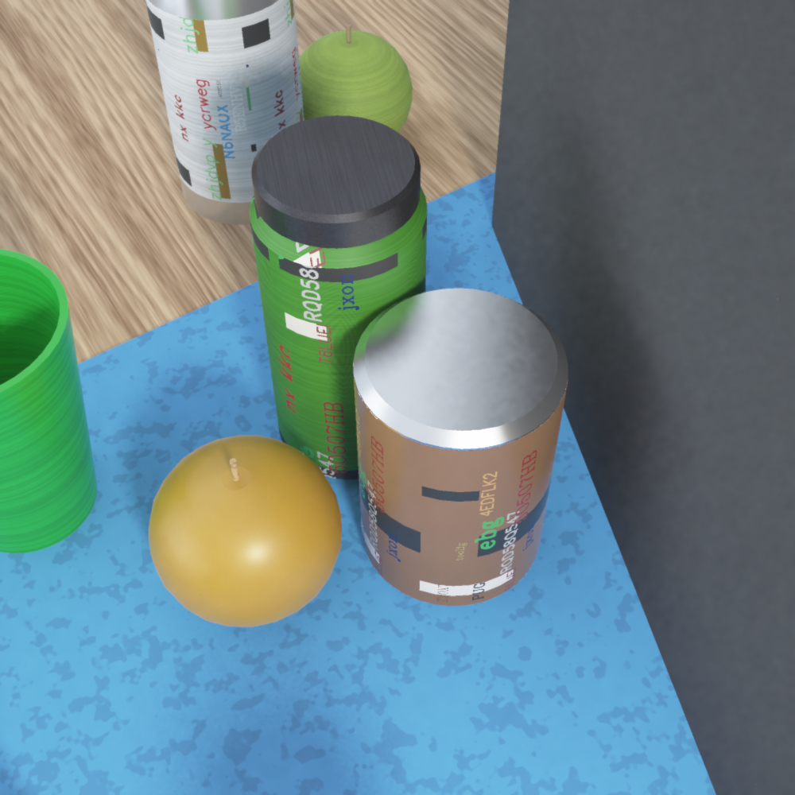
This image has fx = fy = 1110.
How far off is the can near column 456, row 442 from whoever took this picture in cm? Just the number. 35.8
What's the camera depth reading for the jar near column 331, row 267 in cm? Just the number. 38.0
How much is the distance from the jar near column 331, row 267 to the can near column 456, row 442 in cm? Just the number. 7.6
What distance is the spot at pixel column 394, row 367 from the camera at in cm? Just the number. 37.6
Please tell me the depth of the spot at pixel column 138, row 32 as seen from the camera. Give it in cm. Just the number. 71.3
Which of these two is further from the camera: the spot at pixel column 432, row 281, the spot at pixel column 48, row 405? spot at pixel column 432, row 281
Estimate, in the real 3D scene, the distance from the spot at pixel column 394, row 367 to the spot at pixel column 138, row 32. Give it in cm. Just the number. 43.7
please estimate depth for the spot at pixel column 118, row 708
Give it in cm. Just the number. 41.4
